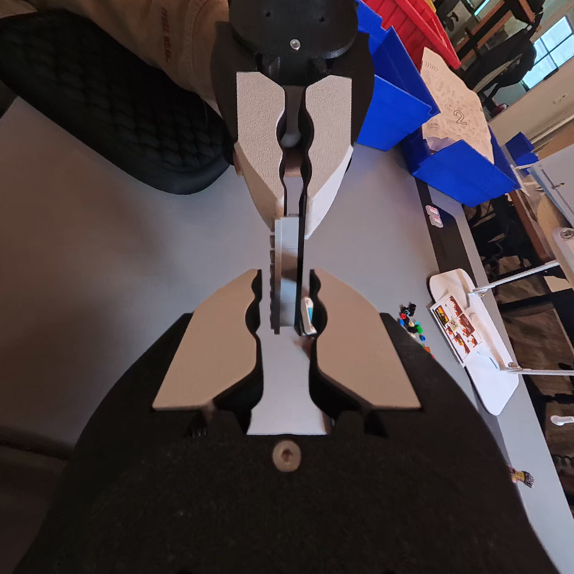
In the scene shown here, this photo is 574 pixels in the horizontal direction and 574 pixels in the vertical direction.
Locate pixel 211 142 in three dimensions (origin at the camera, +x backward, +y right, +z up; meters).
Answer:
(-0.244, -0.077, 0.146)

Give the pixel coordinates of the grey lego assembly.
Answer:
[288,236]

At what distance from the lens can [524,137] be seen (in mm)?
1729

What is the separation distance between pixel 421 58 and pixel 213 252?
738 mm

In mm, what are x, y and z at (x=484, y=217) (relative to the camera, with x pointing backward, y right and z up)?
(-1803, 1481, 523)

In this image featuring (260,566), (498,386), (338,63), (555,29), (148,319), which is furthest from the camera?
(555,29)

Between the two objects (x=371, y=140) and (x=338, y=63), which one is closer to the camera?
(x=338, y=63)

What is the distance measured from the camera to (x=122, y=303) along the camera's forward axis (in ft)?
0.57

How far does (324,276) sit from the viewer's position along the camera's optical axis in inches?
4.62

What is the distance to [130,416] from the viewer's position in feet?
0.20

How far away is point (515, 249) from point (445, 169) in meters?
1.39

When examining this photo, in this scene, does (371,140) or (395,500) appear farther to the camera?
(371,140)

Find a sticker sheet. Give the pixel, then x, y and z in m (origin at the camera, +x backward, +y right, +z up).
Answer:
(456, 329), at (-0.383, 0.270, -0.067)

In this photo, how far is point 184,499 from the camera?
44 mm

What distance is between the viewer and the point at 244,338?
8.3 cm

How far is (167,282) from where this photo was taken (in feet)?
0.64

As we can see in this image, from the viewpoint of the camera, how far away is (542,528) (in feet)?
1.07

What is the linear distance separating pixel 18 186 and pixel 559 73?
586.1cm

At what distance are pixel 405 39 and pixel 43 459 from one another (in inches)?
34.45

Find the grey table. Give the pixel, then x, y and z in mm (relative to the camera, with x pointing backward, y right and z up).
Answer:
[124,248], at (-186, -126, 30)
